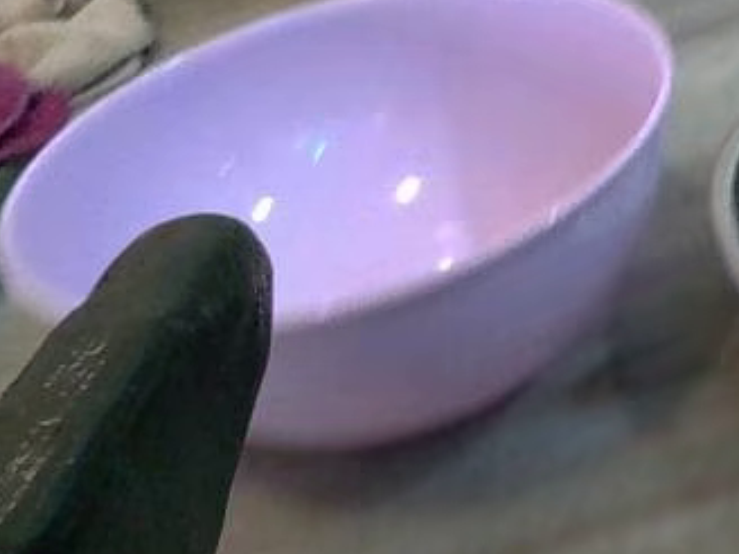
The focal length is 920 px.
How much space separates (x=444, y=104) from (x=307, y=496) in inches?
4.33

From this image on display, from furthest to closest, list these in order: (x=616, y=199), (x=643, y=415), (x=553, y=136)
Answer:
1. (x=553, y=136)
2. (x=643, y=415)
3. (x=616, y=199)

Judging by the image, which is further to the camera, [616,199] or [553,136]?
[553,136]

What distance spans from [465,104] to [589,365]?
8.1 centimetres

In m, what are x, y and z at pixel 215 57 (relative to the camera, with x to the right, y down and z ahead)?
(-0.042, -0.061, 0.260)

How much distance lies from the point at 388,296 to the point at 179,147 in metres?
0.12

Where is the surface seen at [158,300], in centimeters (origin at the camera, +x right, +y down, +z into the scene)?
(-1.7, 0.2, 8.1)

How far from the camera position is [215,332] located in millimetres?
85

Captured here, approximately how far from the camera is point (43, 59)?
449mm

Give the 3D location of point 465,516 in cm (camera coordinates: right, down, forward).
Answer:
(2.0, 4.8, 18.7)

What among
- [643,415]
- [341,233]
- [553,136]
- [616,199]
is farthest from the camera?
[341,233]

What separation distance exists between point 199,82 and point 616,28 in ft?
0.38

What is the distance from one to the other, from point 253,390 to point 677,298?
0.14 m

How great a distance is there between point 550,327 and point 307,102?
4.66 inches

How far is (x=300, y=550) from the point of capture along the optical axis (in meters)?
0.19

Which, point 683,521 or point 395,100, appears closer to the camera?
point 683,521

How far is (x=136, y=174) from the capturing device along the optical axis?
24.1 cm

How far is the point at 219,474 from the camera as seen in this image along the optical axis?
8.9cm

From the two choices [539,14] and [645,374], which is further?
[539,14]

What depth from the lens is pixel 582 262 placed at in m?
0.16

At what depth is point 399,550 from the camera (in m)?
0.19

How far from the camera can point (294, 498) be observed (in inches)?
8.07

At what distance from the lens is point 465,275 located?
149mm
